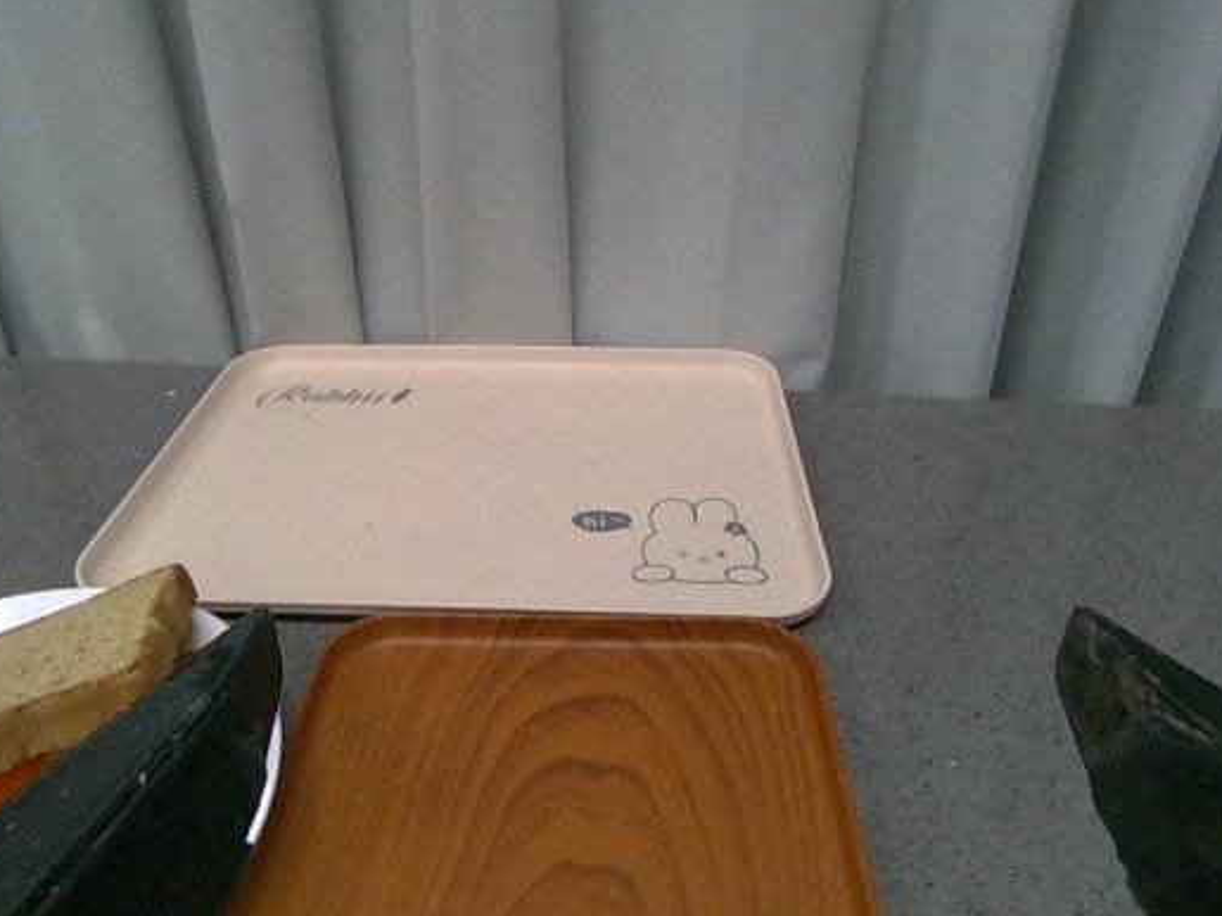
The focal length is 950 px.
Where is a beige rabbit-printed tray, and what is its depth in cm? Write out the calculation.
Pixel: (338, 478)
Endpoints: (142, 475), (804, 486)
Size in the image = √((804 − 142)² + (486 − 475)²) = 662 px
True size ≈ 37.9 cm
Distance = focal length × true size / size in the image = 950 × 37.9 / 662 = 54.4 cm
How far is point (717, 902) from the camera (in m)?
0.330
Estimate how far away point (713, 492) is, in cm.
53.9
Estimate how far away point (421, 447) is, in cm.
57.9
